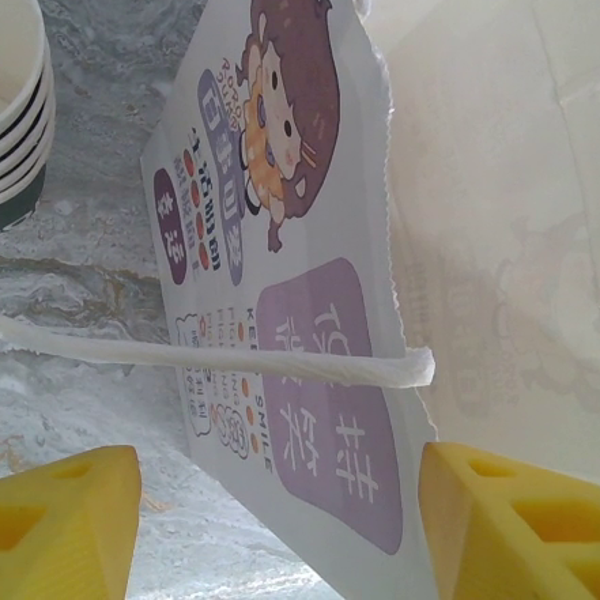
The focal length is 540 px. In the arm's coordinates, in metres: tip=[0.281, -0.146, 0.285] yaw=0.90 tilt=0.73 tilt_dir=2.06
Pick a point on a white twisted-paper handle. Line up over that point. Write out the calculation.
White twisted-paper handle: at (414, 369)
Going straight down, the gripper lands at: (135, 411)
Gap right in the image ≈ 0.021 m
Gap up in the image ≈ 0.018 m
Image right, in the arm's axes = (cos(yaw), sin(yaw)) = (cos(0.90), sin(0.90)) = (0.622, 0.783)
Image up, in the arm's axes = (-sin(yaw), cos(yaw)) = (-0.783, 0.622)
Move = gap right * image right + gap up * image up = 0.021 * (0.622, 0.783) + 0.018 * (-0.783, 0.622) = (-0.001, 0.028) m
New position = tip + move = (0.281, -0.146) + (-0.001, 0.028) = (0.280, -0.118) m
Length of the move = sqrt((-0.001)^2 + 0.028^2) = 0.028 m
Lined up before the move (within 0.02 m)? 0.028 >= 0.02, so no
